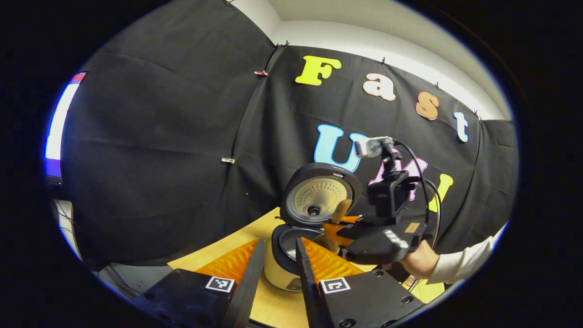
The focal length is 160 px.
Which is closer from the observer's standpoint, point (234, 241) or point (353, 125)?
point (234, 241)

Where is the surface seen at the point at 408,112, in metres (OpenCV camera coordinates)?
(0.794, -0.395, 0.800)

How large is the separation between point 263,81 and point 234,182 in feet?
2.850

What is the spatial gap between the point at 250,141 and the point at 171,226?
817 millimetres

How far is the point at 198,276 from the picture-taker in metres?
0.057

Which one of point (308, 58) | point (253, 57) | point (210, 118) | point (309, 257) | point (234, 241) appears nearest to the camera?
point (309, 257)

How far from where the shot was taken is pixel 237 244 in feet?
1.605

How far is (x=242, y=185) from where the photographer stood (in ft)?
3.466

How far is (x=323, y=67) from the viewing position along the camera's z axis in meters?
0.939

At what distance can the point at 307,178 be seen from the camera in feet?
1.348

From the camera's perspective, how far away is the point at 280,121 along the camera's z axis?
3.318 feet

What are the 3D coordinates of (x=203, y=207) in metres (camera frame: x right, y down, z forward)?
(-0.562, 0.317, 0.863)

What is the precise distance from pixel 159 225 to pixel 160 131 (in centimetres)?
55.4

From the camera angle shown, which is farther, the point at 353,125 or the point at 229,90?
the point at 353,125

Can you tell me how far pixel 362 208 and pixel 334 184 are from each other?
612mm

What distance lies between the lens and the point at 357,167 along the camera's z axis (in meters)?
0.906

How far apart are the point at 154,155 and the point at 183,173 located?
8.21 inches

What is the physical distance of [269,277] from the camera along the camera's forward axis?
31.9cm

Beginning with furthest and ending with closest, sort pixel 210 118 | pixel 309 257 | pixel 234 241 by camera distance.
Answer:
pixel 210 118 → pixel 234 241 → pixel 309 257

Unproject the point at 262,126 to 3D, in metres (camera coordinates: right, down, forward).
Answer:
(-0.197, -0.298, 1.050)

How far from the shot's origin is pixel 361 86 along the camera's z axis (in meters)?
0.883

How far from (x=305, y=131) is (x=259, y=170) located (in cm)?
42.1

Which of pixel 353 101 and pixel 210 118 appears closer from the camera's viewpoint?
pixel 210 118
